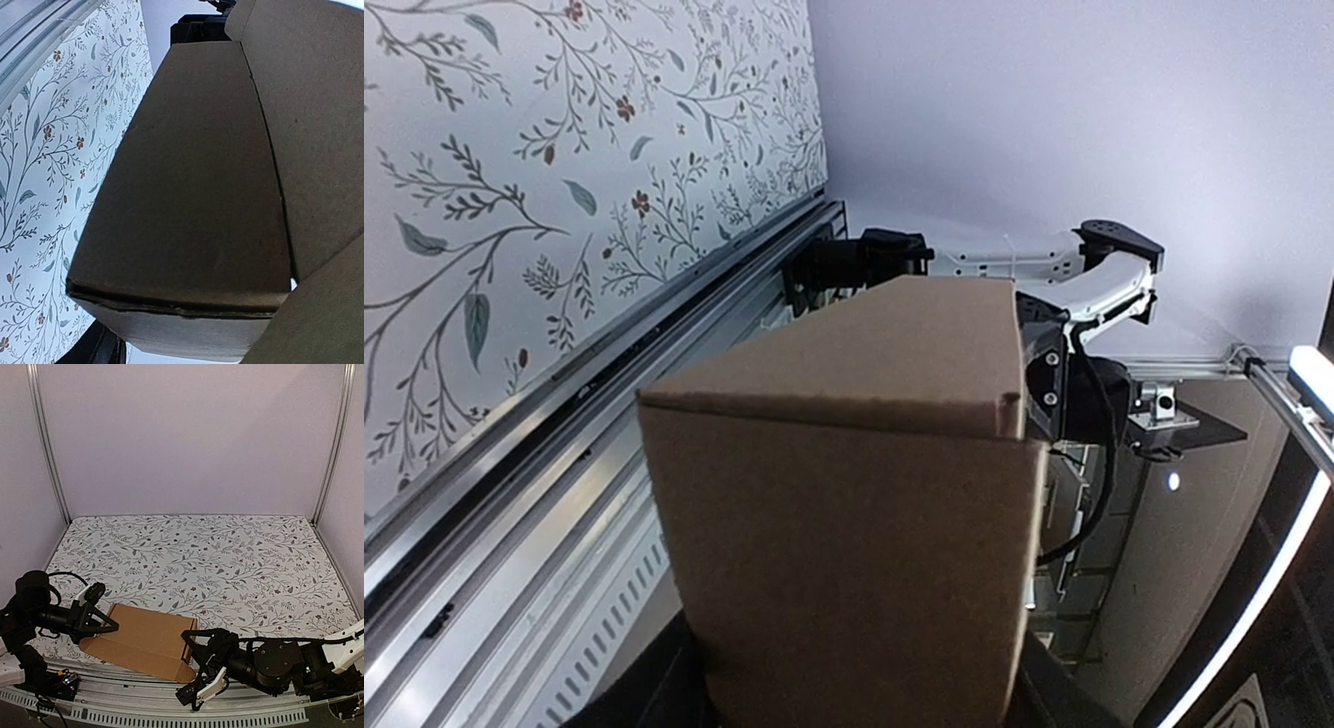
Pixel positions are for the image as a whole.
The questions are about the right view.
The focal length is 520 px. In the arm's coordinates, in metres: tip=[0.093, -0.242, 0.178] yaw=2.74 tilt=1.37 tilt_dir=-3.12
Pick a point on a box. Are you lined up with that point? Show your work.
Box: at (849, 500)
Spot straight below the gripper: (374, 496)
Gap right in the image ≈ -0.032 m (measured in the arm's xy plane; from this camera angle, the point appears right of the landing spot)
Gap up in the image ≈ 0.036 m
Image right, in the arm's axes = (cos(yaw), sin(yaw)) = (cos(2.74), sin(2.74)) = (-0.920, 0.391)
Image up, in the arm's axes = (-sin(yaw), cos(yaw)) = (-0.391, -0.920)
Move = gap right × image right + gap up × image up = -0.032 × (-0.920, 0.391) + 0.036 × (-0.391, -0.920) = (0.015, -0.046) m
New position = tip + move = (0.093, -0.242) + (0.015, -0.046) = (0.108, -0.288) m
Length of the move = √(0.015² + (-0.046)²) = 0.048 m
Lined up (within 0.02 m)? 0.048 ≥ 0.02, so no
